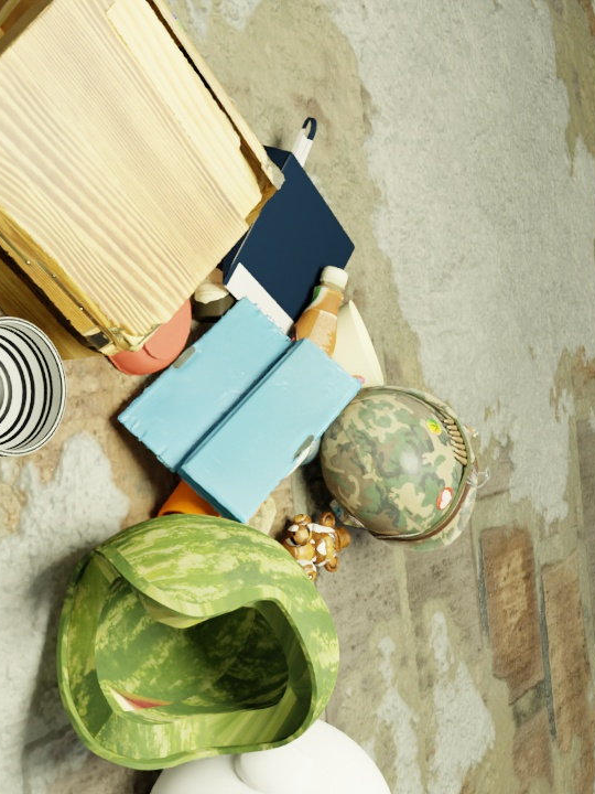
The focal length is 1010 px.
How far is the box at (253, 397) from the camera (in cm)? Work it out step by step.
Edge pixels: (315, 343), (182, 482)
True size ≈ 20.5 cm
Apparent size = sqrt((315 - 182)^2 + (482 - 343)^2) = 192 px
Depth = focal length * true size / apparent size = 1010 * 20.5 / 192 = 107.8 cm
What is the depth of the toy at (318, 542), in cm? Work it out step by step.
Edge pixels: (293, 516), (338, 569)
True size ≈ 8.7 cm
Apparent size = sqrt((338 - 293)^2 + (569 - 516)^2) = 70 px
Depth = focal length * true size / apparent size = 1010 * 8.7 / 70 = 125.5 cm
